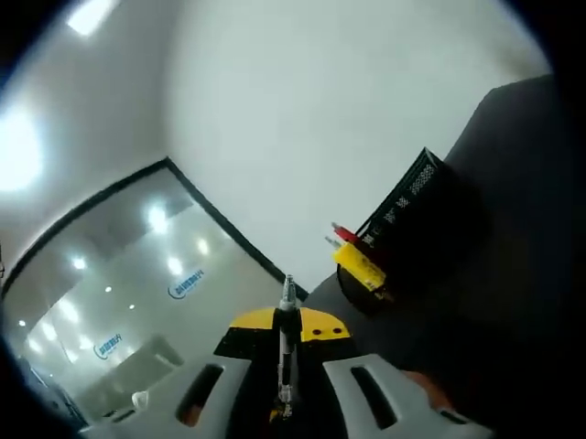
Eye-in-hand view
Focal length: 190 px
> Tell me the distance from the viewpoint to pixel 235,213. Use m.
Around 1.129 m.
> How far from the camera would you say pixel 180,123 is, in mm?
Depth: 1036 mm.
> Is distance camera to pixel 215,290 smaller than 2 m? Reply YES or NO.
YES
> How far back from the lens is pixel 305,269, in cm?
It's 99.6 cm away.
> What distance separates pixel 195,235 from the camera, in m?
Roughly 1.125 m from the viewpoint.
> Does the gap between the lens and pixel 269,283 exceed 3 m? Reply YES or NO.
NO
